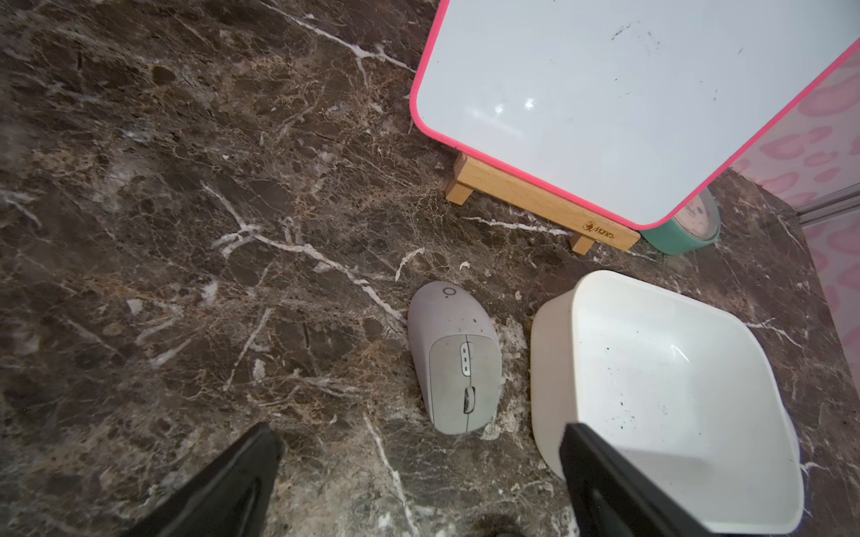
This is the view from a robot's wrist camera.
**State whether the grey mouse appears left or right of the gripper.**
right

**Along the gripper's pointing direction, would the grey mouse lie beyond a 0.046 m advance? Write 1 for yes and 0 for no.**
1

